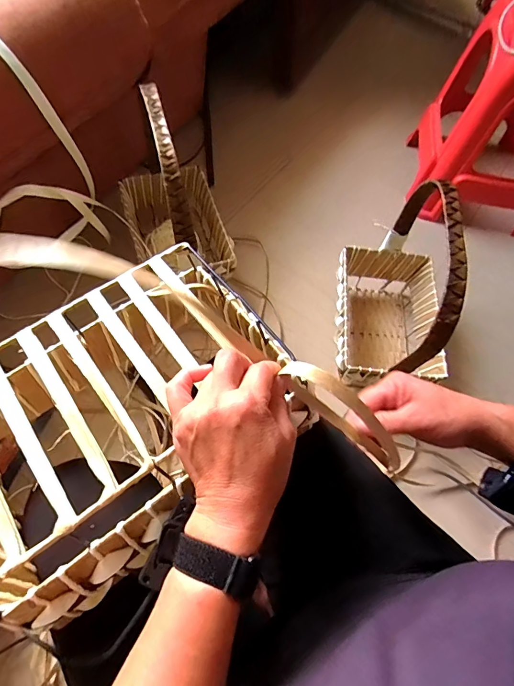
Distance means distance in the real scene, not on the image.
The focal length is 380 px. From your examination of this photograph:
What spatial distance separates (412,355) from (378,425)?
42.8 centimetres

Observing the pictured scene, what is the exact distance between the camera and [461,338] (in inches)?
52.69

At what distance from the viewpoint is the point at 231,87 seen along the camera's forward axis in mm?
1696

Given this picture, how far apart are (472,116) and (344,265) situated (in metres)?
0.544

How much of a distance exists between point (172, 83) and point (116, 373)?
0.918 metres

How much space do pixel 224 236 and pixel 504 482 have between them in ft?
2.703

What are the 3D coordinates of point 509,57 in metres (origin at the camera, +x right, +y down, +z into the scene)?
(0.606, -0.684, 0.919)

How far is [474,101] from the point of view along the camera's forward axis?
1026 millimetres

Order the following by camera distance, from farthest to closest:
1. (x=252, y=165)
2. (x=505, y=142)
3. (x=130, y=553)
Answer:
(x=252, y=165)
(x=505, y=142)
(x=130, y=553)

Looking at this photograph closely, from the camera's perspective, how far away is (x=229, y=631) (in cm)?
24.1

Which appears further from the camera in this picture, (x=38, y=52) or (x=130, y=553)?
(x=38, y=52)

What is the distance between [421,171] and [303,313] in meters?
0.634

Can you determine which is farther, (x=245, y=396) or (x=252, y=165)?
(x=252, y=165)

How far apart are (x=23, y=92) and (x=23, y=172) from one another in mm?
153

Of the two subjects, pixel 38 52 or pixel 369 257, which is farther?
pixel 369 257

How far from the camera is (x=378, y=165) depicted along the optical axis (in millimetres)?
1480

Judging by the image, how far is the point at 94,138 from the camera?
111.8 centimetres

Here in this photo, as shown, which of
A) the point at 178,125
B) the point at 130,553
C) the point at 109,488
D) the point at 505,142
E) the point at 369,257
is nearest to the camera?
the point at 109,488

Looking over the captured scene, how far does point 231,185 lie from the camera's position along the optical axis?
1882 millimetres

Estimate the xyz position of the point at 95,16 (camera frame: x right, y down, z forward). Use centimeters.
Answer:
(-31.3, -63.4, 74.5)

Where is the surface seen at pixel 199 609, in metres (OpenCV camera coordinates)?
(-0.035, 0.163, 0.235)

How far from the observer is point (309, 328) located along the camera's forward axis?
103.2cm

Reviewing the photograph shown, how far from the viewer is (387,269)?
1.056 metres
